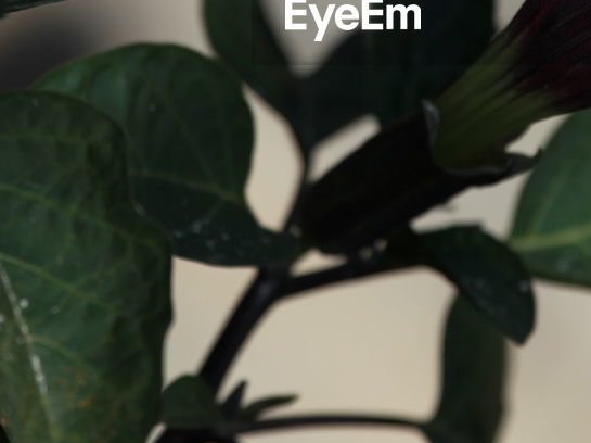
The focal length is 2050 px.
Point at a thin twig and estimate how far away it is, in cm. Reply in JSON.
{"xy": [320, 422], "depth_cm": 54.3}
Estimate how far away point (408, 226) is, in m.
0.488
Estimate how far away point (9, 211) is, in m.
0.409
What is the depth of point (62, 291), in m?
0.408
